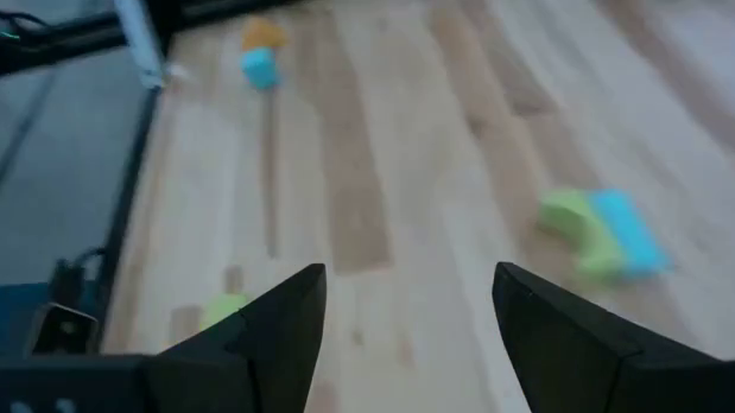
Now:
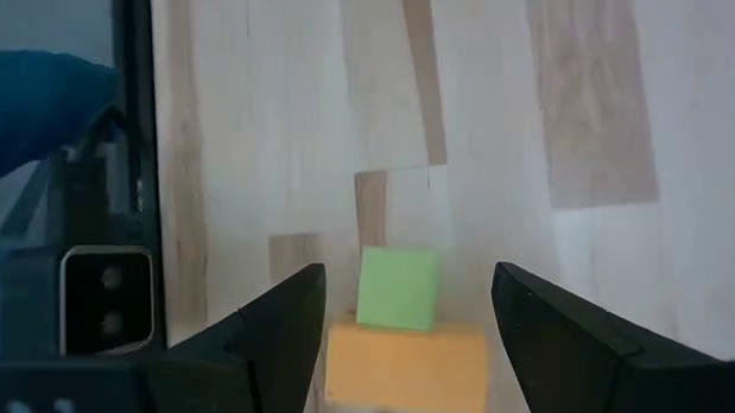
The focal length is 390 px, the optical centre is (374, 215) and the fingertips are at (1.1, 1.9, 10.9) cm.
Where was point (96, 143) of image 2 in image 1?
[83, 260]
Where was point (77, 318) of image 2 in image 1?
[41, 343]
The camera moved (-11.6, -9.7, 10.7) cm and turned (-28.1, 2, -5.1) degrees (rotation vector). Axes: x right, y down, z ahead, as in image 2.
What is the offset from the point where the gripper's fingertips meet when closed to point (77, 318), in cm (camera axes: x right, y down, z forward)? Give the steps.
In image 1: (41, 343)
Lens distortion: small
Corrected for the turn = (41, 343) rotated by (28.1, -2, 5.1) degrees = (22, 117)
Shift in y = 117 - 318 = -201 px
Pixels from centre = 117 - 215 = -98 px
Depth = (focal length * move down - pixels from centre * move ahead) / shift = (390 * (-9.7) - (-98) * 10.7) / (-201) = (-3783 - (-1048.6)) / (-201) = -2734.4 / (-201) = 13.6 cm
Right of the camera: about -10.5 cm
Down from the camera: about 3.7 cm
Offset = (right, down, depth) - fingertips = (-10.5, 3.7, 13.6) - (1.1, 1.9, 10.9) = (-11.6, 1.8, 2.7) cm
Would the fingertips close on that exact spot? no
